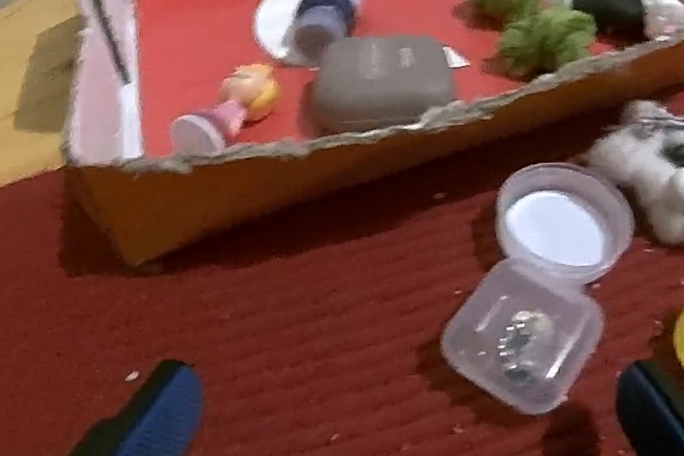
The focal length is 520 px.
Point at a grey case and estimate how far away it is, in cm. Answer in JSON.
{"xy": [371, 82], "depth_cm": 16.5}
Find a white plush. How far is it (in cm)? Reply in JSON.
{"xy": [681, 208], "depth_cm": 14.7}
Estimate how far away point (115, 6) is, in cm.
22.1
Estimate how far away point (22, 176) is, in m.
0.18
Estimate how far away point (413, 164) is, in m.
0.17
